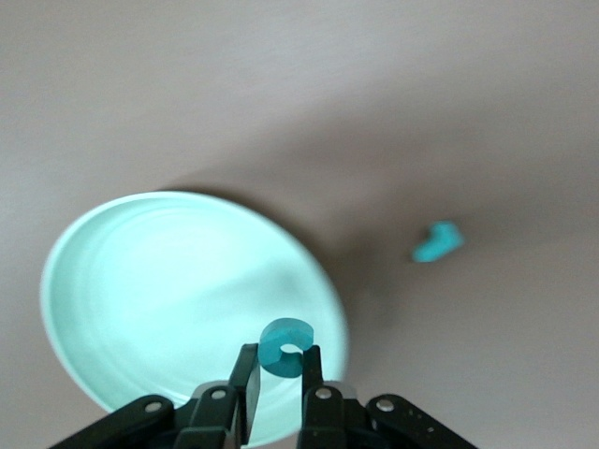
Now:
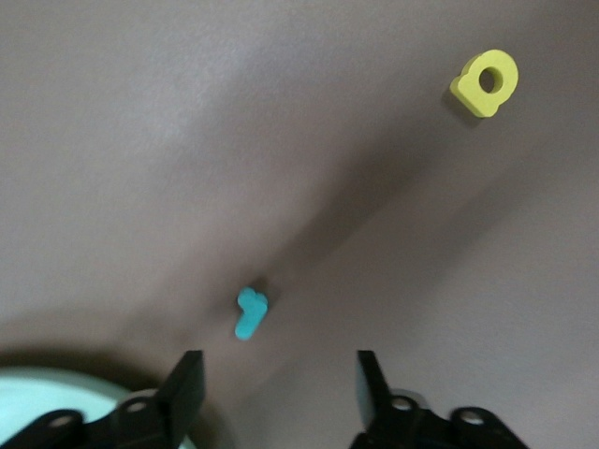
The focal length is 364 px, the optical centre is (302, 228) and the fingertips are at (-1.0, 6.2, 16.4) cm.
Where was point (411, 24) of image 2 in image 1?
out of view
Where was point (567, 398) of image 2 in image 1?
out of view
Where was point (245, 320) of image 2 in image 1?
[431, 246]
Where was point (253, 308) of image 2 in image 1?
[442, 236]
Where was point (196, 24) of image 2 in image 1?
out of view
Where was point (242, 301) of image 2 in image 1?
[432, 229]
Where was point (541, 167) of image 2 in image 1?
out of view
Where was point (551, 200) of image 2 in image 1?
out of view
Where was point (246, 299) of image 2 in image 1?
[437, 228]
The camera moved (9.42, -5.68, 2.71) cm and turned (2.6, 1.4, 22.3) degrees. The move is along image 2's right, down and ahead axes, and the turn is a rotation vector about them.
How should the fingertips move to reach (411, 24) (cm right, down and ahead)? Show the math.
In image 1: out of view, so can't triangulate
Estimated depth ~ 15.8 cm
Right of the camera ~ 4.8 cm
Down from the camera ~ -9.0 cm
From the fingertips = (right, down, depth) - fingertips = (4.8, -9.0, 15.8) - (-1.0, 6.2, 16.4) = (5.8, -15.2, -0.6) cm
Would the fingertips close on that exact spot? no
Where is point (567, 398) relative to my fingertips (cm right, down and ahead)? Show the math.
In image 1: out of view, so can't triangulate
Estimated depth ~ 23.3 cm
Right of the camera ~ 17.2 cm
Down from the camera ~ 11.0 cm
From the fingertips = (right, down, depth) - fingertips = (17.2, 11.0, 23.3) - (-1.0, 6.2, 16.4) = (18.2, 4.8, 6.9) cm
Would the fingertips close on that exact spot? no
